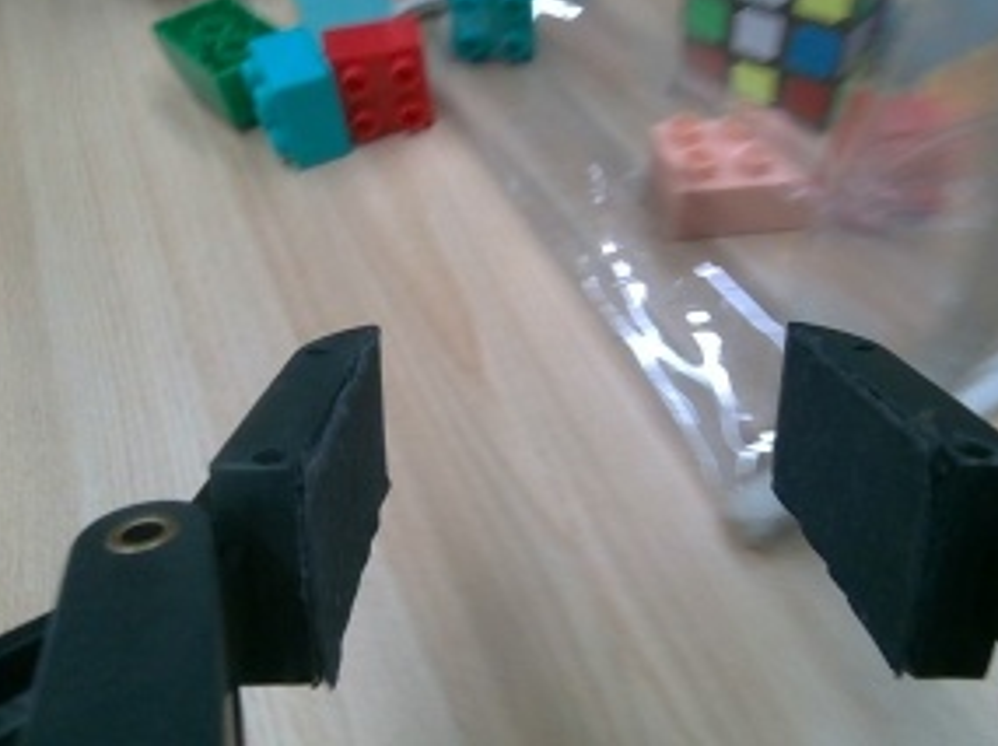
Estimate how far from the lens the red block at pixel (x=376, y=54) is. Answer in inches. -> 9.3
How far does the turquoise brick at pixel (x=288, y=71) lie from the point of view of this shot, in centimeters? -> 23.2
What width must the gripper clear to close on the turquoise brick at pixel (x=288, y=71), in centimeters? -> 2.6
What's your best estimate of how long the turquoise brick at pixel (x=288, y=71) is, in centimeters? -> 4.2
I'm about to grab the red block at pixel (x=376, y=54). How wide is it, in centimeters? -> 2.7
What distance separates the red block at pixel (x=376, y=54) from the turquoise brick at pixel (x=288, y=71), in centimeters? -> 2.7
